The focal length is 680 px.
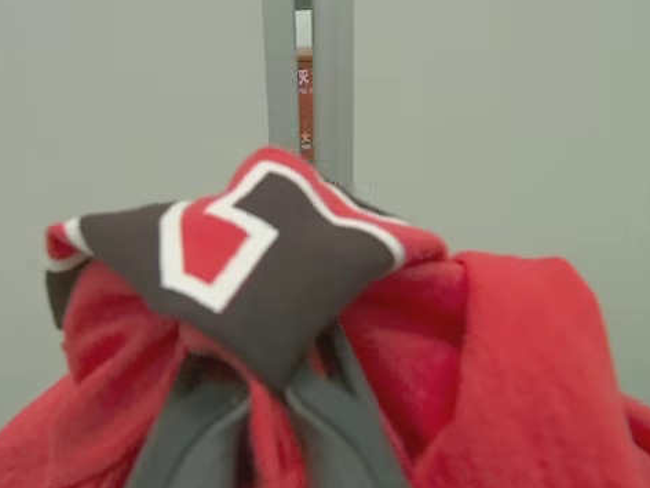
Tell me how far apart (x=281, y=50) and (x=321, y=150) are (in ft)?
0.331

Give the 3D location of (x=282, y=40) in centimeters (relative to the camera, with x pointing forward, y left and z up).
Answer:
(61.8, 3.9, 18.6)

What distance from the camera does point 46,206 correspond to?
1.907ft

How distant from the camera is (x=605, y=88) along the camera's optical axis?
0.740m

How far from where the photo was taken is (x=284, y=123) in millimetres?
640

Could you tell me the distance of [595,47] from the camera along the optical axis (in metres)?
0.721

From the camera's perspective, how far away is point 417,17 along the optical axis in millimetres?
649

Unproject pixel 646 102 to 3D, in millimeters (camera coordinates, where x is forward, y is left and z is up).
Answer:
(763, -342, 151)

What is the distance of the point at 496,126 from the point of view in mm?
710

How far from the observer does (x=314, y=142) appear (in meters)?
0.651

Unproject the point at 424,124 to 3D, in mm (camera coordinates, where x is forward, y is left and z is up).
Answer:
(683, -97, 118)

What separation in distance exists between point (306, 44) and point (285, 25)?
28 mm

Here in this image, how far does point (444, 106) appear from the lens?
2.247 feet

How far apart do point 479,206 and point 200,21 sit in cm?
34.4

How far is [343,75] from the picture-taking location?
2.105ft
